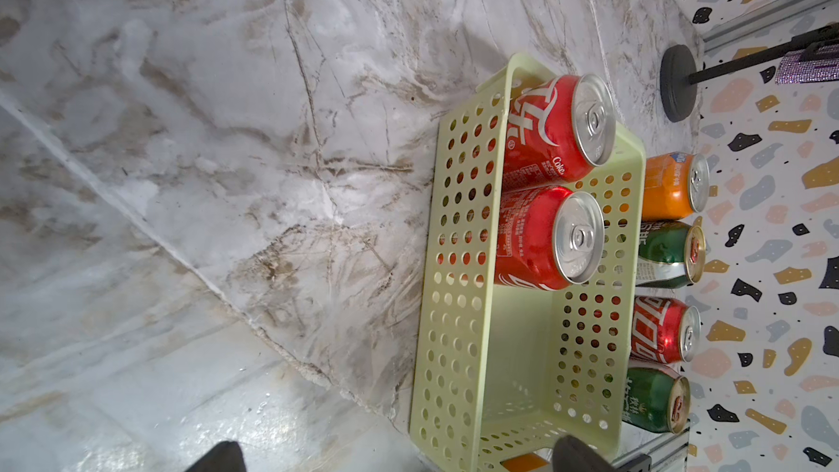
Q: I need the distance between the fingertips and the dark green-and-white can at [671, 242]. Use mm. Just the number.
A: 361
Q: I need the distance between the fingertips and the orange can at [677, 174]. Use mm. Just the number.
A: 375
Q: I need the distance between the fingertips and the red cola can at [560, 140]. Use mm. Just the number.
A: 197
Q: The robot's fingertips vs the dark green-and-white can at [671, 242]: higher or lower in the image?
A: lower
